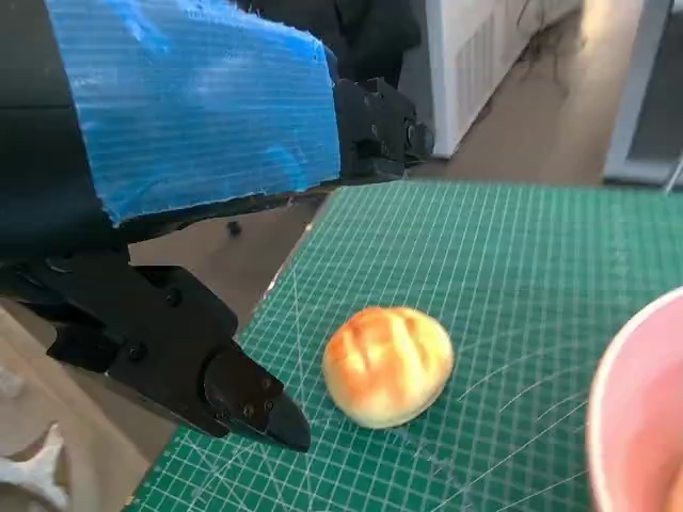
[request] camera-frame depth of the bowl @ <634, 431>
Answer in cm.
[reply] 18.0 centimeters.
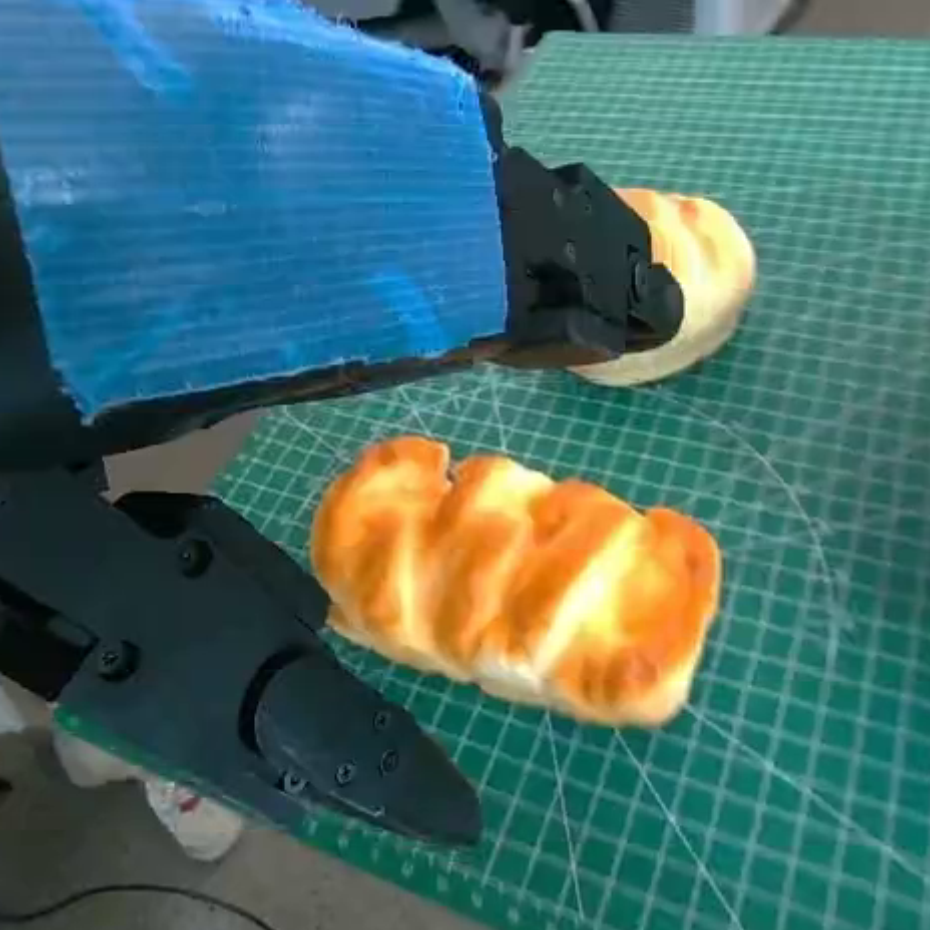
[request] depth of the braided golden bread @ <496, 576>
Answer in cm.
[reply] 19.5 centimeters.
